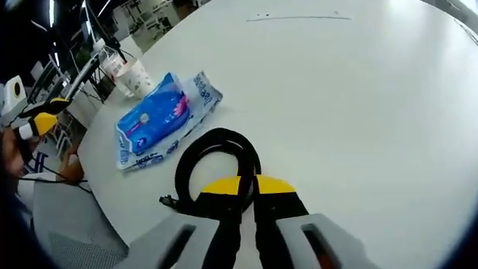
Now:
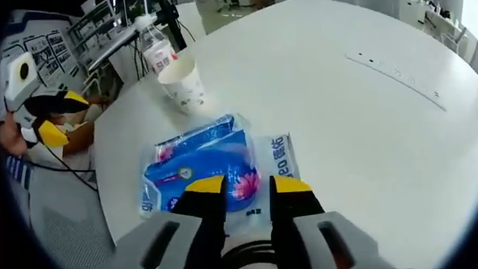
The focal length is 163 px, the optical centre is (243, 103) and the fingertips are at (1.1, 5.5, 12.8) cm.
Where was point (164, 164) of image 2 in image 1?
[128, 116]
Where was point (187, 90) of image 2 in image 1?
[136, 75]
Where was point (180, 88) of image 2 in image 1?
[132, 74]
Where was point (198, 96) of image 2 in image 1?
[145, 79]
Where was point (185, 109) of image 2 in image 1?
[139, 93]
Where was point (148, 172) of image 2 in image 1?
[120, 124]
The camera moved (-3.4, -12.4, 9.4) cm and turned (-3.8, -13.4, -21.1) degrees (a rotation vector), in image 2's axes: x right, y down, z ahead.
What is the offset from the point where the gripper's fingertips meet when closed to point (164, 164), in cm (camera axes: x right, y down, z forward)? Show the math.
Match in image 1: (128, 116)
Lens distortion: too large to triangulate
Depth by eye ~ 16.1 cm
Right of the camera ~ -9.1 cm
Down from the camera ~ 7.0 cm
From the fingertips = (right, down, depth) - fingertips = (-9.1, 7.0, 16.1) - (1.1, 5.5, 12.8) = (-10.2, 1.5, 3.3) cm
If I closed now, would that point be between the fingertips? no
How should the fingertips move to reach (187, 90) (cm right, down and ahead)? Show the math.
Match in image 1: (136, 75)
Lens distortion: too large to triangulate
Depth by eye ~ 22.6 cm
Right of the camera ~ -8.1 cm
Down from the camera ~ -2.0 cm
From the fingertips = (right, down, depth) - fingertips = (-8.1, -2.0, 22.6) - (1.1, 5.5, 12.8) = (-9.2, -7.5, 9.8) cm
If I closed now, would that point be between the fingertips? no
